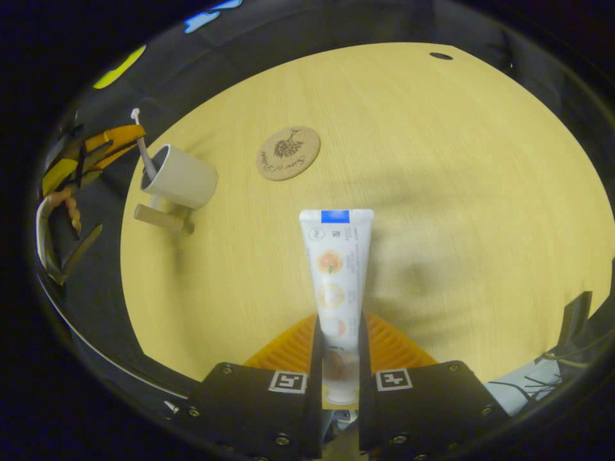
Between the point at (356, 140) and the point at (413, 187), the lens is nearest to the point at (413, 187).
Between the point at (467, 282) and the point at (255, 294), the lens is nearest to the point at (467, 282).
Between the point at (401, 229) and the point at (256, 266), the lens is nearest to the point at (401, 229).
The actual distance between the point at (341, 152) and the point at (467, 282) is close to 210 millimetres.
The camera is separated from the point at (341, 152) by 225 millimetres.
